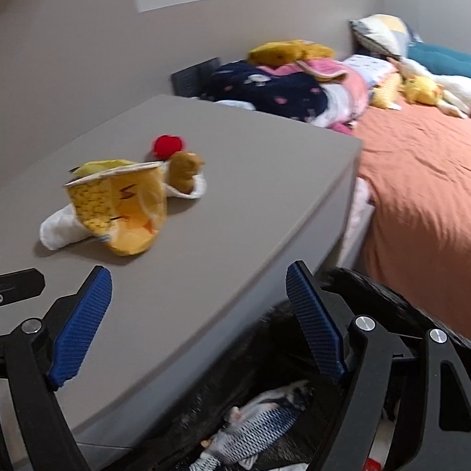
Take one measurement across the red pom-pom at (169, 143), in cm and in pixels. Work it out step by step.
Physical size ≈ 4.4 cm
Endpoints: (153, 154), (179, 137)
Apparent size = sqrt((179 - 153)^2 + (154 - 137)^2) = 31 px
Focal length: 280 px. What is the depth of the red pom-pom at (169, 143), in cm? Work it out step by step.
Depth = focal length * physical size / apparent size = 280 * 4.4 / 31 = 39.7 cm
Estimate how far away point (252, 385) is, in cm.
33.6
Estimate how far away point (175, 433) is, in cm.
18.9
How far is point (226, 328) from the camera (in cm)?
23.4
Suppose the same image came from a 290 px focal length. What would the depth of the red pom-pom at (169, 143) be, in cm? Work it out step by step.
Depth = focal length * physical size / apparent size = 290 * 4.4 / 31 = 41.2 cm
